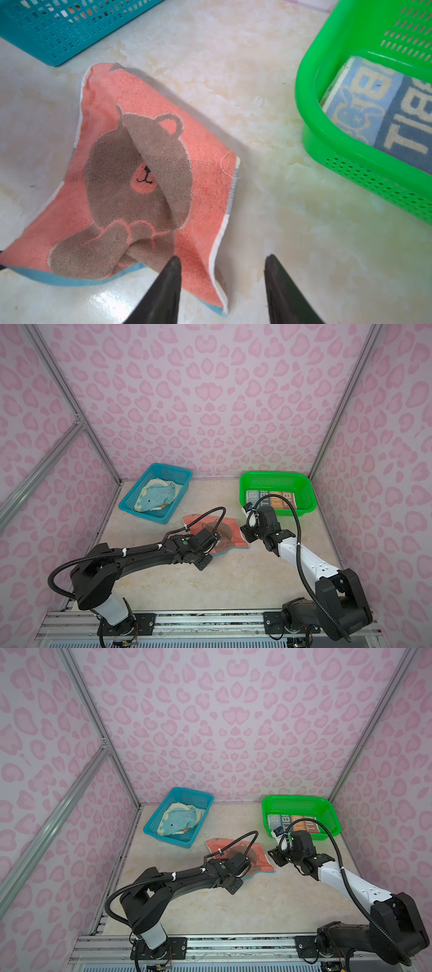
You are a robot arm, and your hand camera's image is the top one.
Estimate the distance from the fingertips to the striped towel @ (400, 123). About 10.3 inches straight-line.
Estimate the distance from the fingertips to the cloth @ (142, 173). About 6.2 inches straight-line.
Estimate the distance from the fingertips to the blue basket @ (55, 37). About 15.3 inches straight-line.
